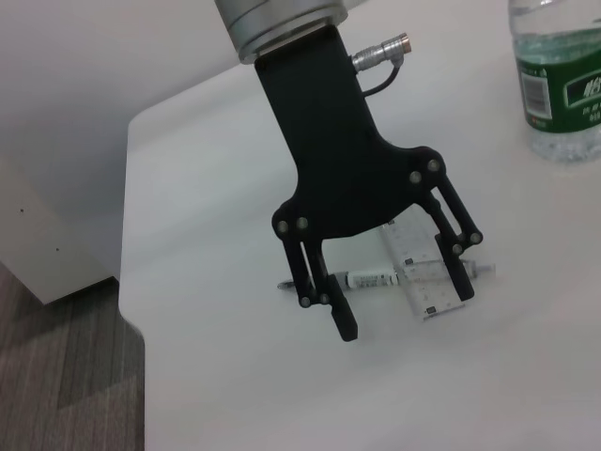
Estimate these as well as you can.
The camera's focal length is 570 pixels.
(1) Nearer to camera: the spot at pixel <220, 156>, or the spot at pixel <58, 77>?
[1] the spot at pixel <220, 156>
[2] the spot at pixel <58, 77>
Solution: [1]
(2) Nearer to camera: the spot at pixel <356, 198>, or the spot at pixel <267, 161>?
[1] the spot at pixel <267, 161>
[2] the spot at pixel <356, 198>
Solution: [2]
(3) Nearer to camera: the spot at pixel <504, 241>, or the spot at pixel <244, 117>?
[1] the spot at pixel <504, 241>
[2] the spot at pixel <244, 117>
Solution: [1]
(4) How far does the camera sit from the spot at pixel <368, 241>?
[1] 16.5 inches
[2] 27.3 inches
Solution: [1]
(5) Give the 3D distance separating the spot at pixel <220, 156> and the spot at pixel <368, 241>.
[1] 32.7 inches
[2] 9.7 inches
[3] 60.0 inches
[4] 17.8 inches
Solution: [2]
